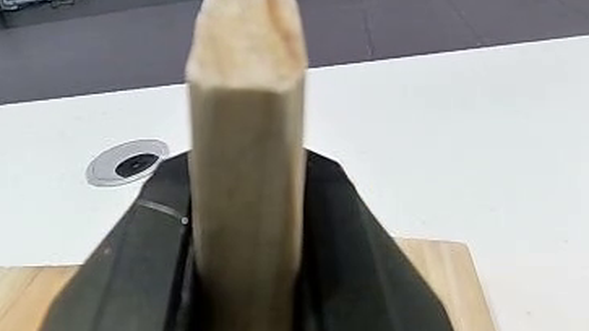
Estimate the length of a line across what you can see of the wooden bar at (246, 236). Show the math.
True span ≈ 1.3 cm
Endpoints: (193, 236), (300, 236)
Span in pixels = 300 − 193 = 107 px
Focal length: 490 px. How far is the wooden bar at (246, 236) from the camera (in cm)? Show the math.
Distance from the camera = focal length × true span / span in pixels = 490 × 1.3 / 107 = 6.0 cm
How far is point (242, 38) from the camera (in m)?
0.06
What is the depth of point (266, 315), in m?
0.07
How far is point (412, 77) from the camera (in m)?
0.33
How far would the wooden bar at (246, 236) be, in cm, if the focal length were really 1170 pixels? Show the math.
Distance from the camera = focal length × true span / span in pixels = 1170 × 1.3 / 107 = 14.2 cm
